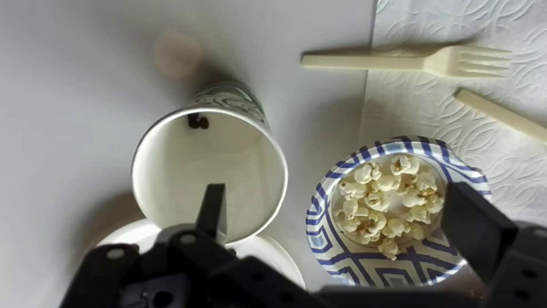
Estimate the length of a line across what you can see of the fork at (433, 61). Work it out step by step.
Actual span ≈ 15.4 cm
Endpoints: (301, 61), (509, 61)
Span in the image = 509 − 301 = 208 px
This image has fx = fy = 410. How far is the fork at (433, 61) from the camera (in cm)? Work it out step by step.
Distance from the camera = focal length × actual span ÷ span in the image = 410 × 15.4 ÷ 208 = 30.4 cm
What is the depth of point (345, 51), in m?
0.30
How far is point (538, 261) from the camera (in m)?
0.10
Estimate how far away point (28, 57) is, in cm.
31.2
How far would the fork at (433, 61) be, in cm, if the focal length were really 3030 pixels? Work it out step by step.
Distance from the camera = focal length × actual span ÷ span in the image = 3030 × 15.4 ÷ 208 = 224.3 cm
